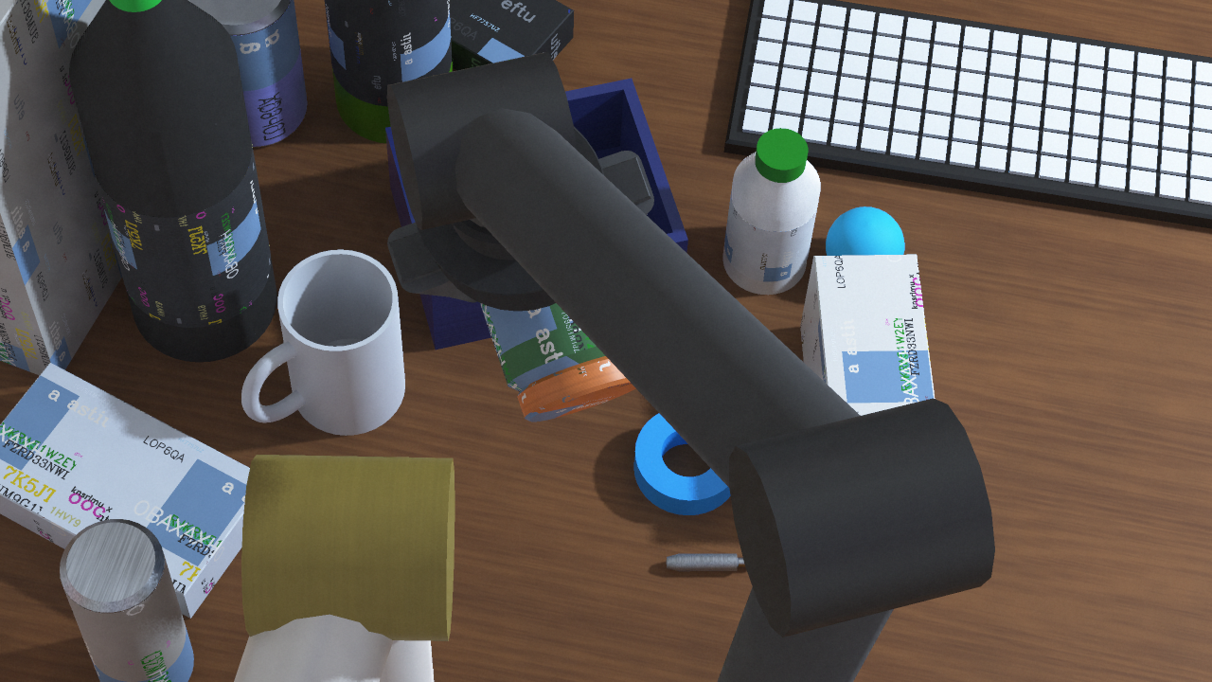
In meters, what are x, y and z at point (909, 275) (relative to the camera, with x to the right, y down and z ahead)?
(0.177, -0.038, 1.363)

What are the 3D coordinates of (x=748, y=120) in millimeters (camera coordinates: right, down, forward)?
(91, -141, 1495)

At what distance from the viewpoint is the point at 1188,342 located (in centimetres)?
143.9

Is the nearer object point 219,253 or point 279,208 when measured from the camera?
point 219,253

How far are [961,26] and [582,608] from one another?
485 mm

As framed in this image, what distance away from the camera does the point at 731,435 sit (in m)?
0.691

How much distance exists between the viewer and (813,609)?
0.649 meters

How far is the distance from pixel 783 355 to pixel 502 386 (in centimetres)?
70.9

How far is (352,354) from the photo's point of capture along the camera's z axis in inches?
51.59

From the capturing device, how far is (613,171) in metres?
1.040

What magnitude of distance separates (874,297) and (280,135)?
400 mm

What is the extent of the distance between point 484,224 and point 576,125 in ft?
2.069

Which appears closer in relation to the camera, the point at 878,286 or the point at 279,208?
the point at 878,286

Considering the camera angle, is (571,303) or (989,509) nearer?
(989,509)

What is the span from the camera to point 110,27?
118.7 centimetres

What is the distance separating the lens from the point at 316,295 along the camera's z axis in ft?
4.483

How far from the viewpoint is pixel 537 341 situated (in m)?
1.123
